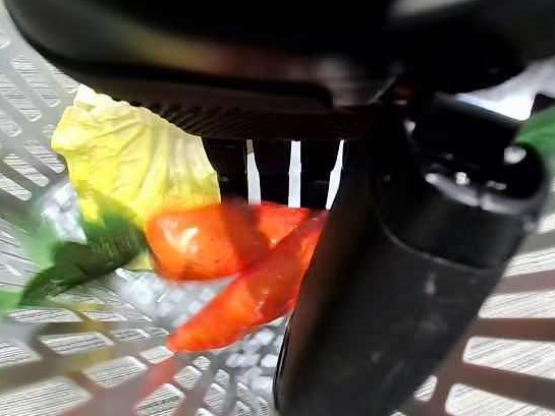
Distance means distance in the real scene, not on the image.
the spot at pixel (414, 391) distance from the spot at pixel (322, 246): 4.3 cm.
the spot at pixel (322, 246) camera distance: 7.9 cm.
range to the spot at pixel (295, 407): 9.1 cm.
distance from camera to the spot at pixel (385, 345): 6.5 cm.
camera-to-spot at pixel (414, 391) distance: 7.5 cm.
